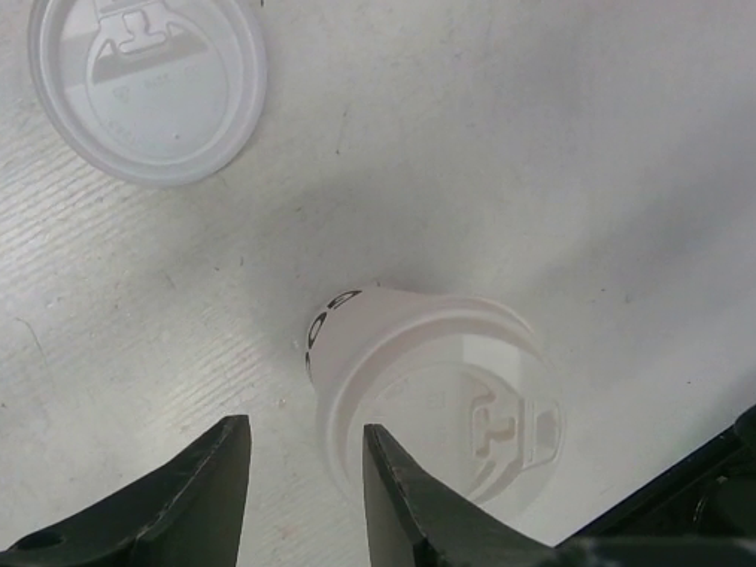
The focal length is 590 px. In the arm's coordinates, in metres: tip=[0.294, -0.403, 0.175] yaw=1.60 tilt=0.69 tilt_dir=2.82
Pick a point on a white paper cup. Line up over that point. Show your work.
White paper cup: at (451, 372)
Spot straight below the gripper: (233, 327)
Gap right in the image ≈ 0.056 m
Gap up in the image ≈ 0.004 m
Image right, in the arm's axes = (cos(yaw), sin(yaw)) = (cos(1.60), sin(1.60)) = (-0.029, 1.000)
Image up, in the arm's axes = (-sin(yaw), cos(yaw)) = (-1.000, -0.029)
Move = gap right × image right + gap up × image up = 0.056 × (-0.029, 1.000) + 0.004 × (-1.000, -0.029) = (-0.006, 0.056) m
New position = tip + move = (0.294, -0.403) + (-0.006, 0.056) = (0.288, -0.347) m
Distance to move = √((-0.006)² + 0.056²) = 0.056 m
Lined up before moving (within 0.02 m)? 0.056 ≥ 0.02, so no
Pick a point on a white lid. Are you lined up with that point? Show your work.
White lid: at (152, 85)
Spot straight below the gripper: (233, 327)
Gap right in the image ≈ -0.033 m
Gap up in the image ≈ 0.108 m
Image right, in the arm's axes = (cos(yaw), sin(yaw)) = (cos(1.60), sin(1.60)) = (-0.029, 1.000)
Image up, in the arm's axes = (-sin(yaw), cos(yaw)) = (-1.000, -0.029)
Move = gap right × image right + gap up × image up = -0.033 × (-0.029, 1.000) + 0.108 × (-1.000, -0.029) = (-0.107, -0.036) m
New position = tip + move = (0.294, -0.403) + (-0.107, -0.036) = (0.187, -0.439) m
Distance to move = √((-0.107)² + (-0.036)²) = 0.113 m
Lined up (within 0.02 m)? 0.113 ≥ 0.02, so no
